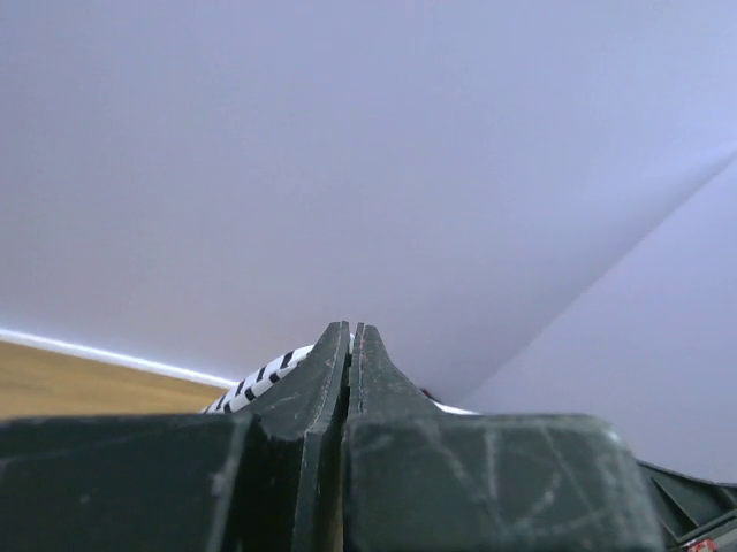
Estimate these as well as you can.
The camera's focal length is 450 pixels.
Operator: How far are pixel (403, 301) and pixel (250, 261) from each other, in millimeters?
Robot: 303 millimeters
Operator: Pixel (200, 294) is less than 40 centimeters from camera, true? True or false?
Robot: False
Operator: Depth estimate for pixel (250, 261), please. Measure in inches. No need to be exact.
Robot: 28 inches
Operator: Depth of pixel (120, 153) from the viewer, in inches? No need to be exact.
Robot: 22 inches
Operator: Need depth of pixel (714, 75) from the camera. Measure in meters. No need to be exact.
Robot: 0.70 meters
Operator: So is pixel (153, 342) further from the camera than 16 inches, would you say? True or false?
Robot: True
